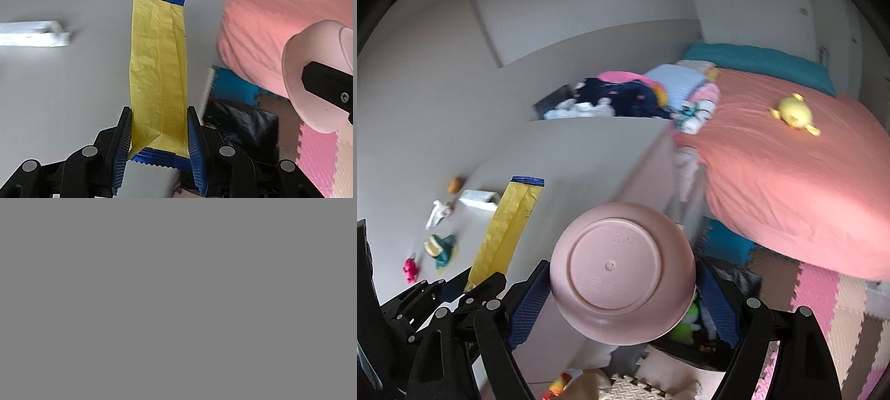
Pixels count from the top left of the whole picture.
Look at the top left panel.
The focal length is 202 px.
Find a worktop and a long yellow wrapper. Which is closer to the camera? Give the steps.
Worktop: at (80, 43), depth ≈ 21.4 cm
Long yellow wrapper: at (158, 63), depth ≈ 12.7 cm
Comparison: 12.7 < 21.4
Closer to the camera: long yellow wrapper
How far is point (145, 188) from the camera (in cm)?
13.1
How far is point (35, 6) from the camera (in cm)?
26.7
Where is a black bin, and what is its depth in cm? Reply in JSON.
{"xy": [243, 122], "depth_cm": 66.9}
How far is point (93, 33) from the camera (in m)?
0.222
